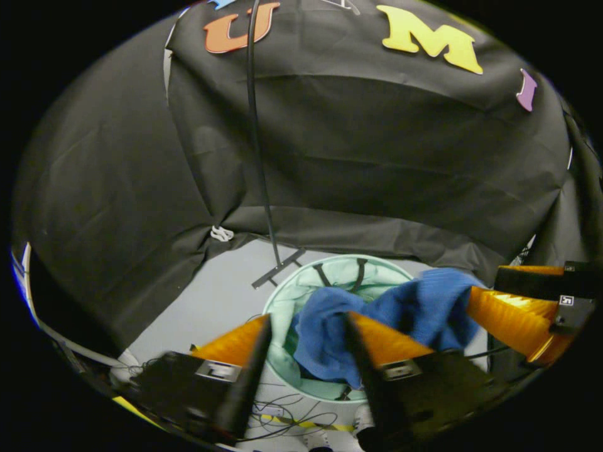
does the surface at 233,284 exceed 1900 mm in distance from the camera
no
How far from the camera would you say the surface at 465,164 is?
around 489 mm
Say the depth of the surface at 217,285.
around 827 mm
What's the depth of the surface at 345,214 in this frame?
around 808 mm
